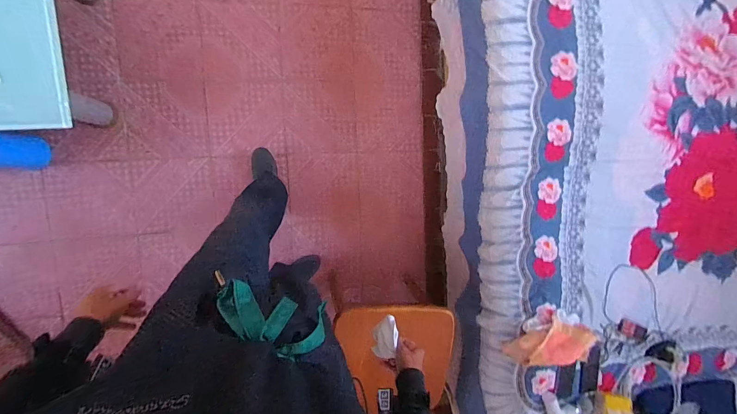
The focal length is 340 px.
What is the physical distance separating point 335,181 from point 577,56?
988 mm

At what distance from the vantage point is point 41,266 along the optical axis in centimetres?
127.1

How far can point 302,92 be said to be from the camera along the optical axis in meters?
1.445

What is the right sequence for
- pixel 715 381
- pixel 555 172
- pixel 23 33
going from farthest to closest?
pixel 715 381, pixel 555 172, pixel 23 33

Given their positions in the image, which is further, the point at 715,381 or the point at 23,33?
the point at 715,381

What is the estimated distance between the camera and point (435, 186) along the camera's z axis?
1585 mm

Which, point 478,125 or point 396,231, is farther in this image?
point 396,231

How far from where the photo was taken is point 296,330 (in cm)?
52.4

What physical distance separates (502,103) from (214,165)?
111.2 cm

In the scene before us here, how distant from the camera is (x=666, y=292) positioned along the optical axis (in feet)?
4.180

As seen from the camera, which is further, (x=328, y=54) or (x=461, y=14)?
(x=328, y=54)

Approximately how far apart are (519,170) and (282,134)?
36.92 inches

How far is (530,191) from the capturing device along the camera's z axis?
1147 mm

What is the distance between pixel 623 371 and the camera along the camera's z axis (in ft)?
3.945

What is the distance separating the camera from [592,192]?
1.177 m

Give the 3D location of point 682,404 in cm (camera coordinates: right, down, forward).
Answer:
(111.8, 70.3, 122.0)

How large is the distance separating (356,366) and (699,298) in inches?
52.17

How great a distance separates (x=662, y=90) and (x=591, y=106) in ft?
0.999

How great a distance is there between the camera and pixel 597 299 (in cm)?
119.0

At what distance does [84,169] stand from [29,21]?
24.61 inches

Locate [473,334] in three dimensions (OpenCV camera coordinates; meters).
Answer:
(0.383, 0.466, 1.253)

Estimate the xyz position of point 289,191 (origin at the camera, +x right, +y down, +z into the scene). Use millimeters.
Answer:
(-337, -68, 1459)

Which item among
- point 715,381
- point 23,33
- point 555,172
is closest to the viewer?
point 23,33
